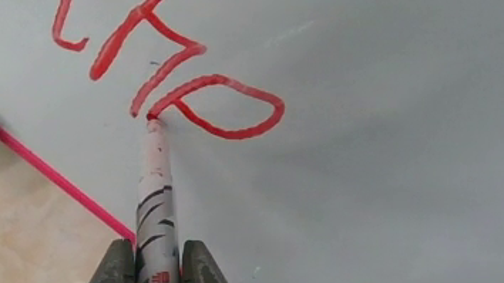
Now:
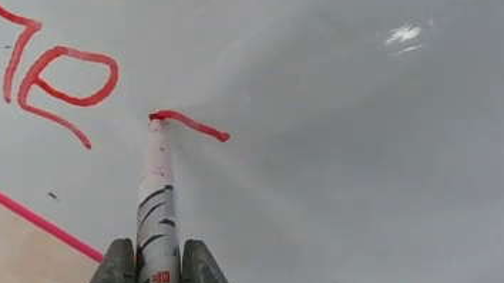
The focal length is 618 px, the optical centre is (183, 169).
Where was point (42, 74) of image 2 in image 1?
[185, 98]
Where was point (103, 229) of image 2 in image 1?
hidden
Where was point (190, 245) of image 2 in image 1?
on the gripper
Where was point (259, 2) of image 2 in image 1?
[496, 77]
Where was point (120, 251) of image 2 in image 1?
on the gripper
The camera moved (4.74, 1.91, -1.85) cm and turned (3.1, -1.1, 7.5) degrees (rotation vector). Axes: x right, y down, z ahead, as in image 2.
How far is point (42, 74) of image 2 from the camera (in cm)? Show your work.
In image 1: (185, 98)
Lens distortion: small
Without the rotation = (185, 98) rotated by (-3.1, 1.1, -7.5) degrees = (190, 131)
Disparity in x = 190 - 42 = 148 px
Pixels from centre = 190 - 183 = 7 px
Depth = (focal length · move right - pixels from centre · move ahead) / disparity = (618 · 4.74 - 7 · (-1.85)) / 148 = (2929.32 - (-12.95)) / 148 = 2942.27 / 148 = 19.9 cm
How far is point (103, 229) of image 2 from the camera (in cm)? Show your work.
In image 1: hidden, so can't triangulate
Depth by eye ≈ 24.4 cm
